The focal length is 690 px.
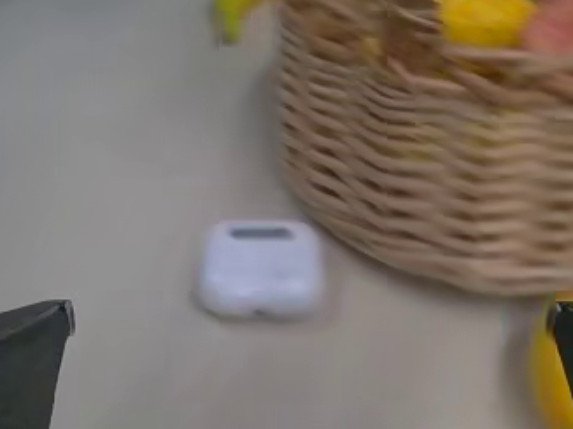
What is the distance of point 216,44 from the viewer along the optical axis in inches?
16.43

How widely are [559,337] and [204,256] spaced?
0.616ft

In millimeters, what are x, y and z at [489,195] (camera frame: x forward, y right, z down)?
(237, 69, -6)

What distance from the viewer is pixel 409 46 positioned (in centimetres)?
21.3

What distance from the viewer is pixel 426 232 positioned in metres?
0.255

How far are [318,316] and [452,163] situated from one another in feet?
0.279

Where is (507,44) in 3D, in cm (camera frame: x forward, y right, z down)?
(34.2, 10.6, -8.2)

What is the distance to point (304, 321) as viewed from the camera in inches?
10.94

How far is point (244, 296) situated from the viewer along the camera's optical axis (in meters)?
0.266

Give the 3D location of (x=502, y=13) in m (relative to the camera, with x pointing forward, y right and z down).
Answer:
(0.346, 0.105, -0.098)

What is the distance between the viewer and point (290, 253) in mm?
271

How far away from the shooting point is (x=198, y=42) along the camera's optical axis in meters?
0.421

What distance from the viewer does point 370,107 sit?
0.773 feet

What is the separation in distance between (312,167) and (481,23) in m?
0.133

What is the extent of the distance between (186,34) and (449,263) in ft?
0.801

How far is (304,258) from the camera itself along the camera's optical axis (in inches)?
10.65

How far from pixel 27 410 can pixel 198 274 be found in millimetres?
213

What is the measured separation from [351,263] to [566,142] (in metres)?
0.105
